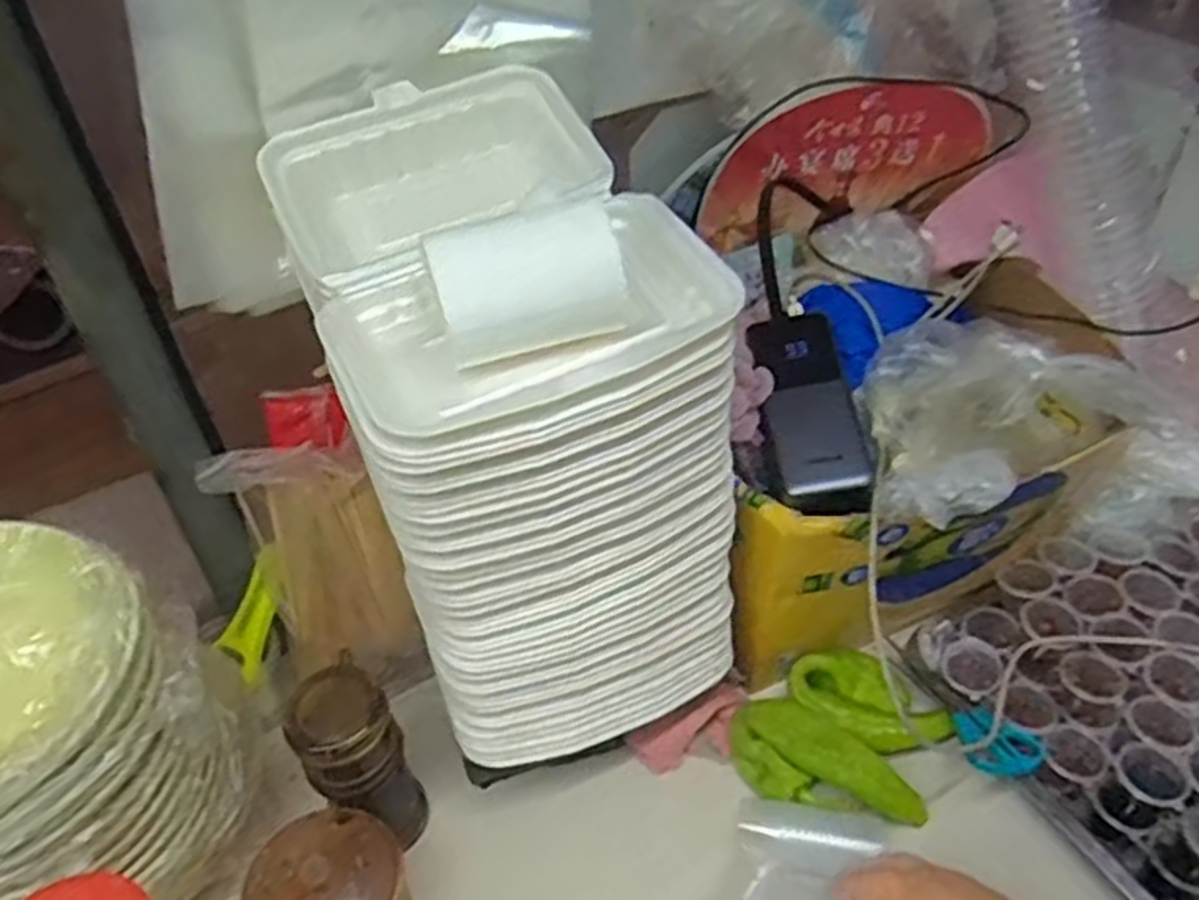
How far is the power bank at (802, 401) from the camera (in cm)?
57.6
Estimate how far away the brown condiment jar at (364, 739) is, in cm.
58.0
